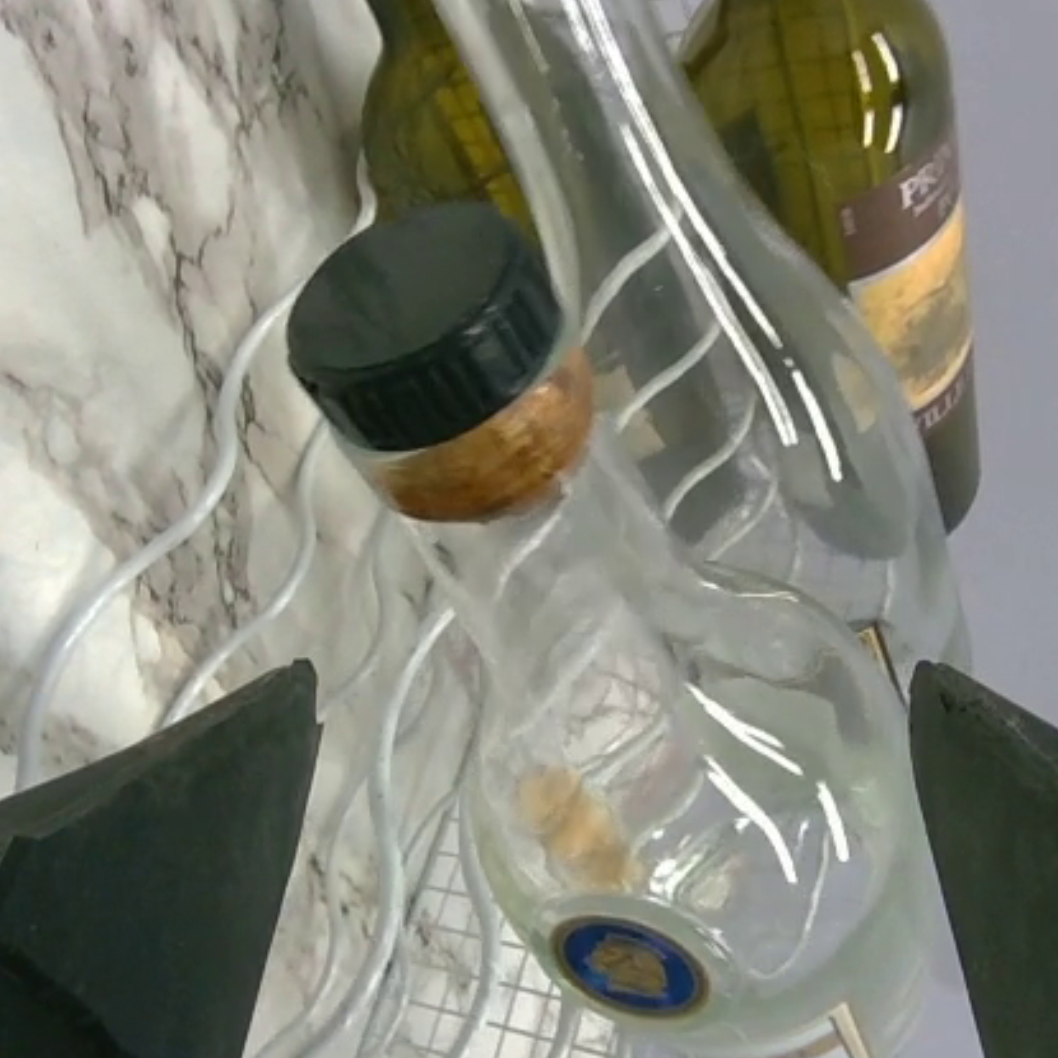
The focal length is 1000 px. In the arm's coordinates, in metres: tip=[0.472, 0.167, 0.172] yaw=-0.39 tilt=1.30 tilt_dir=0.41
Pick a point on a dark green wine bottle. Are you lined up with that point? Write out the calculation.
Dark green wine bottle: at (814, 54)
Spot straight below the gripper: (576, 686)
Gap right in the picture ~ 0.111 m
Gap up in the picture ~ 0.129 m
Picture right, in the arm's axes = (cos(yaw), sin(yaw)) = (cos(-0.39), sin(-0.39)) = (0.925, -0.380)
Picture up, in the arm's axes = (-sin(yaw), cos(yaw)) = (0.380, 0.925)
Move = gap right * picture right + gap up * picture up = 0.111 * (0.925, -0.380) + 0.129 * (0.380, 0.925) = (0.152, 0.077) m
New position = tip + move = (0.472, 0.167) + (0.152, 0.077) = (0.624, 0.244) m
Length of the move = sqrt(0.152**2 + 0.077**2) = 0.170 m
Lined up (within 0.02 m)? 0.170 >= 0.02, so no
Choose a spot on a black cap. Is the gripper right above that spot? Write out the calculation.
Black cap: at (419, 332)
Spot straight below the gripper: (576, 686)
Gap right in the picture ~ -0.049 m
Gap up in the picture ~ 0.047 m
Picture right, in the arm's axes = (cos(yaw), sin(yaw)) = (cos(-0.39), sin(-0.39)) = (0.925, -0.380)
Picture up, in the arm's axes = (-sin(yaw), cos(yaw)) = (0.380, 0.925)
Move = gap right * picture right + gap up * picture up = -0.049 * (0.925, -0.380) + 0.047 * (0.380, 0.925) = (-0.027, 0.062) m
New position = tip + move = (0.472, 0.167) + (-0.027, 0.062) = (0.445, 0.229) m
Length of the move = sqrt((-0.027)**2 + 0.062**2) = 0.068 m
Lined up (within 0.02 m)? 0.068 >= 0.02, so no
